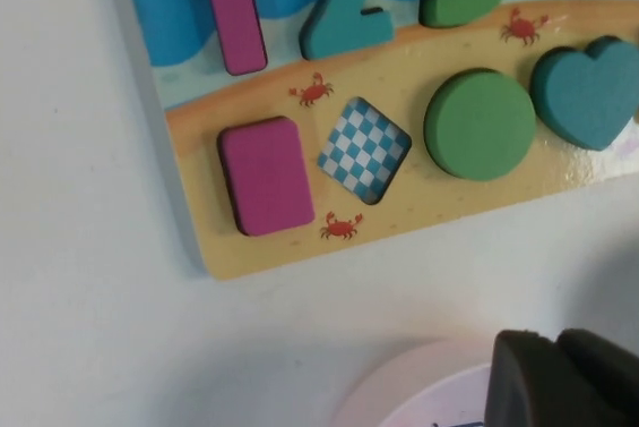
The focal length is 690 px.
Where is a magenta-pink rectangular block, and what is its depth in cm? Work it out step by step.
Pixel: (261, 153)
Opposite edges: (255, 124), (279, 230)
Size in pixels = sqrt((279 - 255)^2 + (230 - 124)^2) = 109 px
True size ≈ 3.3 cm
Depth = focal length * true size / size in pixels = 690 * 3.3 / 109 = 20.9 cm
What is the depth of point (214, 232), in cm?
21.5
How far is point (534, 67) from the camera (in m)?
0.227
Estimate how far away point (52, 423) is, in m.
0.233
